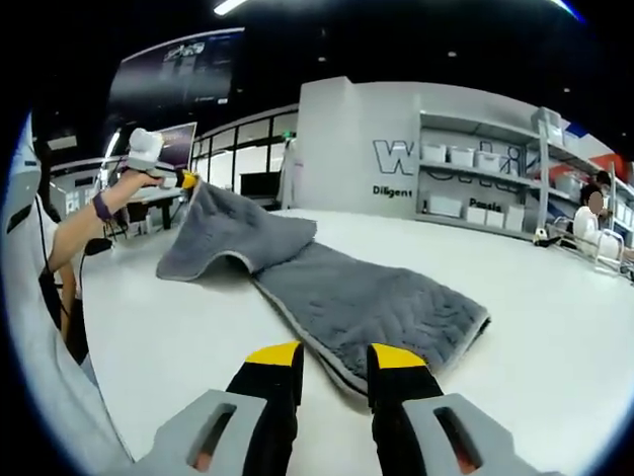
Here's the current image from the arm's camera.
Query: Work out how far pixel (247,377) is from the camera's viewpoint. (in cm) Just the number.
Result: 6.9
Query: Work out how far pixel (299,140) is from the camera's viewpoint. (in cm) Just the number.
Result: 288.9
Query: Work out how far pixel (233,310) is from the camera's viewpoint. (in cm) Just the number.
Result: 20.9
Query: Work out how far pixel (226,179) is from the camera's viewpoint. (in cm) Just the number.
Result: 460.1
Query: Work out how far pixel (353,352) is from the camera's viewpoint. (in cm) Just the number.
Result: 13.7
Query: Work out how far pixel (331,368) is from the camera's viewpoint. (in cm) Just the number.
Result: 13.1
